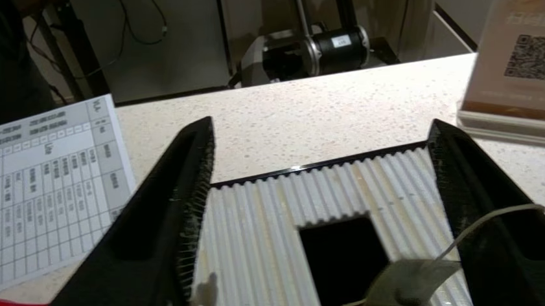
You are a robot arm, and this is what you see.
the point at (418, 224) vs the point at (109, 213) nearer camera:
the point at (418, 224)
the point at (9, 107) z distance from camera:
62.0 centimeters
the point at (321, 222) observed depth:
16.5 centimeters
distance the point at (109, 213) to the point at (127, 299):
31.5 centimeters
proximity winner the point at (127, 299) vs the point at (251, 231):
the point at (127, 299)
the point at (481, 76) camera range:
38.2 centimeters
